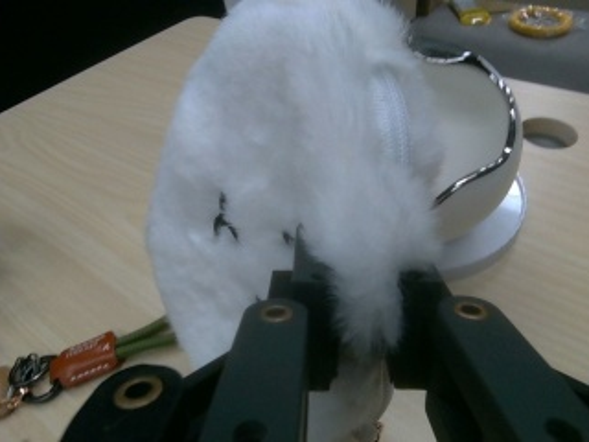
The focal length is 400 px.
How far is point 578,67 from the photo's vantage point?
161.6 centimetres

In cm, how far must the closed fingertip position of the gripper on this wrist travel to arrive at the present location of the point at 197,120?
5.5

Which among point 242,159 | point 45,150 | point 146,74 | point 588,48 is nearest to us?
point 242,159

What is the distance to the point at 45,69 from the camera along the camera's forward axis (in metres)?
0.64

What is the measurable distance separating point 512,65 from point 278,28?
196.4cm

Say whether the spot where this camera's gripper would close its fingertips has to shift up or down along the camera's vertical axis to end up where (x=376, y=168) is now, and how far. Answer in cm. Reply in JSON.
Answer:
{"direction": "up", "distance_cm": 1.7}

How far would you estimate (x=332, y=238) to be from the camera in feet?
0.26

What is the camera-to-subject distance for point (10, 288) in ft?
0.99

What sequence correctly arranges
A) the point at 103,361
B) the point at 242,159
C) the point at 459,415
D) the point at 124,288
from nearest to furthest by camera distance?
the point at 459,415 → the point at 242,159 → the point at 103,361 → the point at 124,288

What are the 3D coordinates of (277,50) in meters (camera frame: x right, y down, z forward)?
(-0.004, -0.037, 0.087)

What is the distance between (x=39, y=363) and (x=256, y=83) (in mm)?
246

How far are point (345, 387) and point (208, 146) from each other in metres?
0.07

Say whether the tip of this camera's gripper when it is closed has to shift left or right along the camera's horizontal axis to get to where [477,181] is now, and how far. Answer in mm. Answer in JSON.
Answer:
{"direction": "right", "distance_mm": 79}

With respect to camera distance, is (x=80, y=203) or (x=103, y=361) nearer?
(x=103, y=361)

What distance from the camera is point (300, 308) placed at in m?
0.07

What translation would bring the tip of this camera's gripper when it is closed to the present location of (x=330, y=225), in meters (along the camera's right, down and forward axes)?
(-0.007, -0.006, -0.032)

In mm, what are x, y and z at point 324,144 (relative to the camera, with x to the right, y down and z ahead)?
(6, -16, 81)

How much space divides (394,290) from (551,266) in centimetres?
23.7

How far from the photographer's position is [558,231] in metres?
0.28

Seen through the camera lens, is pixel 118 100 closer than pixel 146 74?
Yes

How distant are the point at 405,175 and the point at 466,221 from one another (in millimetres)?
160

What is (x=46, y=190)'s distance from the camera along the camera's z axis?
1.229ft

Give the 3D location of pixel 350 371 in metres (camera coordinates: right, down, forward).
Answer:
(0.012, 0.032, 0.084)

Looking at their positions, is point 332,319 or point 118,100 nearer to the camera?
point 332,319

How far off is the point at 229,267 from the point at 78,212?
0.28 metres

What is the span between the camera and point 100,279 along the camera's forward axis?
0.977 ft

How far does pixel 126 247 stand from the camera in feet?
1.03
